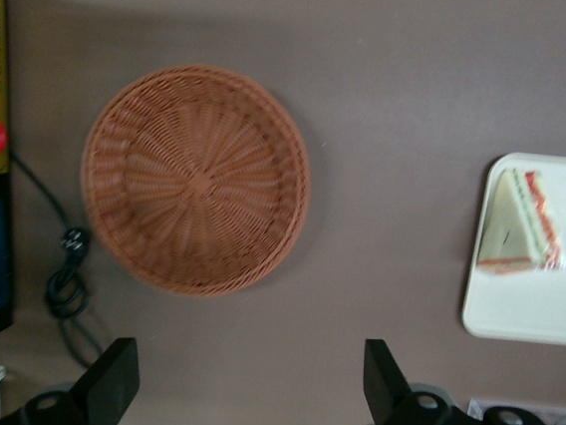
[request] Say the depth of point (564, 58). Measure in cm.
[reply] About 50.6 centimeters from the camera.
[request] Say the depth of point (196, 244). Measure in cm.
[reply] About 54.6 centimeters from the camera.
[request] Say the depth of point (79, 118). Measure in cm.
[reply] About 53.1 centimeters from the camera.
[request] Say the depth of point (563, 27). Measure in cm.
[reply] About 50.0 centimeters from the camera.
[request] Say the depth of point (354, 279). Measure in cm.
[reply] About 55.9 centimeters from the camera.
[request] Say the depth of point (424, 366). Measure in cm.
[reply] About 57.8 centimeters from the camera.
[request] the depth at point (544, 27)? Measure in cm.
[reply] That's 50.1 centimeters.
